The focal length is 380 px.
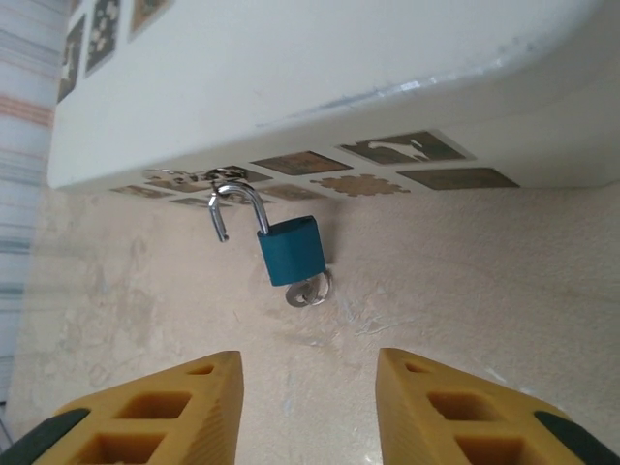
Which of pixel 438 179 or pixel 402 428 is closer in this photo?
pixel 402 428

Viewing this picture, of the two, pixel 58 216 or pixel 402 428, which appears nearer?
pixel 402 428

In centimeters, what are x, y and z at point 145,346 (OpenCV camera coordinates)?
(-12.4, 8.6, 28.1)

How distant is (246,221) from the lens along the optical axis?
21.3 cm

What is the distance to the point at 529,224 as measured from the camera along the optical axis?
0.116 m

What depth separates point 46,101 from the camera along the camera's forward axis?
2.109ft

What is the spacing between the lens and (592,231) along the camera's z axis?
10.5cm

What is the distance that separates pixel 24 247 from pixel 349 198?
0.678 meters

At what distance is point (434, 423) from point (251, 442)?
0.157 metres

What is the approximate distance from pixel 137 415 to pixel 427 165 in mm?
87

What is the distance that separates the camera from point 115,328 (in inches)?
12.70

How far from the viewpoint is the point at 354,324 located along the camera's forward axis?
0.511ft

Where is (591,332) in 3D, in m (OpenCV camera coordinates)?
(0.076, 0.028, 0.102)

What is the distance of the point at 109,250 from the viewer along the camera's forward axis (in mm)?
353

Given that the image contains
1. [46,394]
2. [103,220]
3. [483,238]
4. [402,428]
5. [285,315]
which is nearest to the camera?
[402,428]

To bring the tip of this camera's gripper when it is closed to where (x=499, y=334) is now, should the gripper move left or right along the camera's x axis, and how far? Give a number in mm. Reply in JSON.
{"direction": "right", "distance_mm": 58}

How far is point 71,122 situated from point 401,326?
0.173m

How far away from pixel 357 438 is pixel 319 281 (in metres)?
0.065

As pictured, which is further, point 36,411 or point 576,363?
point 36,411

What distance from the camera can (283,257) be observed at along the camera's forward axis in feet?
0.505

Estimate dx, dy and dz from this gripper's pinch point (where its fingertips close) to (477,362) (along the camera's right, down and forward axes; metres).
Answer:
(0.052, 0.007, 0.028)

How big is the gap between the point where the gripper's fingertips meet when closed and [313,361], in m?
0.078

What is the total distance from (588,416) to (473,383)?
5.4cm

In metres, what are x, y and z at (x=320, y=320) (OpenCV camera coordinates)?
(0.004, 0.040, 0.168)

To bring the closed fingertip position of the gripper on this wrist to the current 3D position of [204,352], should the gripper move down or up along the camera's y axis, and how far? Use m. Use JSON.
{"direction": "down", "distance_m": 0.037}

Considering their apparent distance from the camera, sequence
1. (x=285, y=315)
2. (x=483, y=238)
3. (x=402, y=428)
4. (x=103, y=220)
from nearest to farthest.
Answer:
1. (x=402, y=428)
2. (x=483, y=238)
3. (x=285, y=315)
4. (x=103, y=220)

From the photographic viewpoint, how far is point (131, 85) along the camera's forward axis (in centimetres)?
13.0
